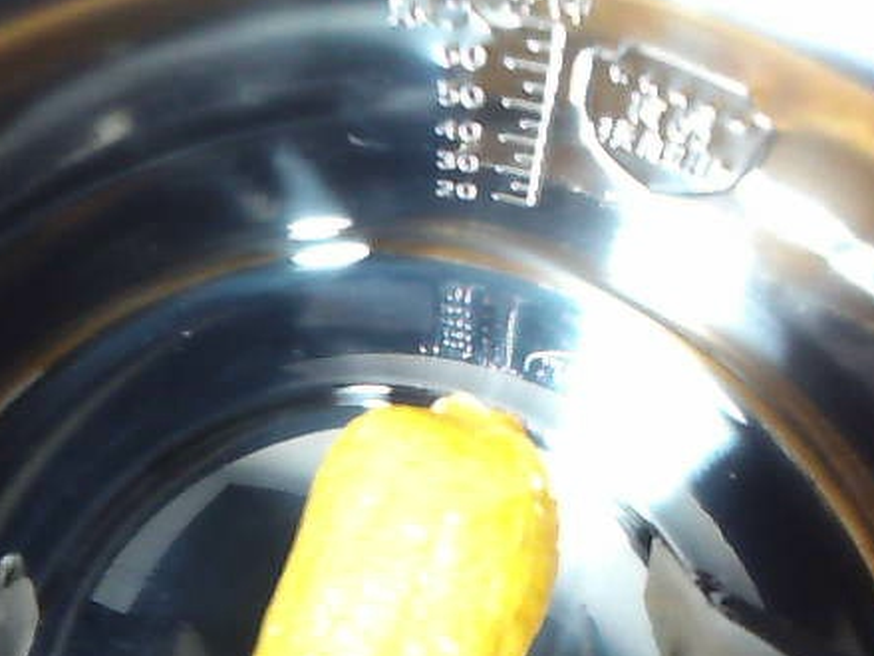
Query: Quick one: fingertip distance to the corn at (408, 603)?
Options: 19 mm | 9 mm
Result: 19 mm
